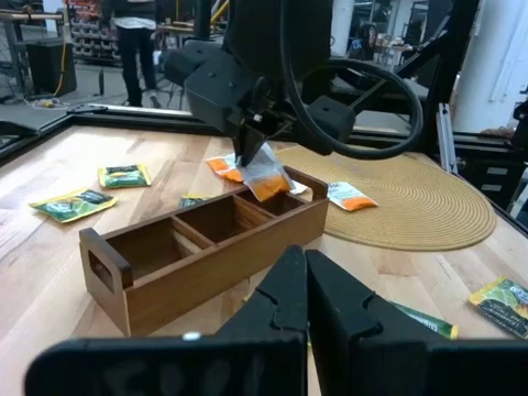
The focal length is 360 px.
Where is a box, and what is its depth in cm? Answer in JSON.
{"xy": [200, 248], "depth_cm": 31.4}
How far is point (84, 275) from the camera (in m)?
0.297
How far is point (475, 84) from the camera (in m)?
3.218
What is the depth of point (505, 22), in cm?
293.4
